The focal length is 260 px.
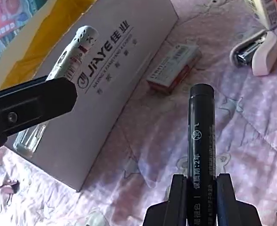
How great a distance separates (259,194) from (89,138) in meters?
0.200

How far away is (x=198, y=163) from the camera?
119mm

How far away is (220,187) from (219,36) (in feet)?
0.909

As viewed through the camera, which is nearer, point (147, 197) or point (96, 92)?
point (147, 197)

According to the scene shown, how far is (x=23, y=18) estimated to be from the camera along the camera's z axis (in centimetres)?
86.6

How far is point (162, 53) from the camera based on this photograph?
0.378 metres

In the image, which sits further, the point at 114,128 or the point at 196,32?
the point at 196,32

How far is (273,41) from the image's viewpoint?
257mm

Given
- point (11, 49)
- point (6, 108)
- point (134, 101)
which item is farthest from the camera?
point (11, 49)

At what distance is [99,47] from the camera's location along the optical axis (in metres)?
0.305

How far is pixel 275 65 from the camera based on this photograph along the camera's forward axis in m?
0.260

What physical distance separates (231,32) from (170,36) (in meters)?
0.102

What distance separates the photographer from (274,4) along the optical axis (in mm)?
273

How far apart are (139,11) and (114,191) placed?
0.234m

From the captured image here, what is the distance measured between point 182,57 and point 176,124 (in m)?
0.091

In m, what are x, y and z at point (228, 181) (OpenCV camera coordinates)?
(0.039, 0.030, 0.108)

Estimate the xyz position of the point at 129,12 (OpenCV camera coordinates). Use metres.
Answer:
(-0.015, -0.130, 0.332)

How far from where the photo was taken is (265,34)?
27.3cm

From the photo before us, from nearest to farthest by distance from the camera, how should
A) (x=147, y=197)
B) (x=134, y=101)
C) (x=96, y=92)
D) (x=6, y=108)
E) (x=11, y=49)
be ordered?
(x=6, y=108), (x=147, y=197), (x=96, y=92), (x=134, y=101), (x=11, y=49)

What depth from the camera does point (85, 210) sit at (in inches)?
11.05

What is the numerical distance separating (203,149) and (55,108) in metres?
0.076

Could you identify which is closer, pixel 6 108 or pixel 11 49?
pixel 6 108

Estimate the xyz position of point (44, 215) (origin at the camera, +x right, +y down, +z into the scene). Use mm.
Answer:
(-126, 127, 306)
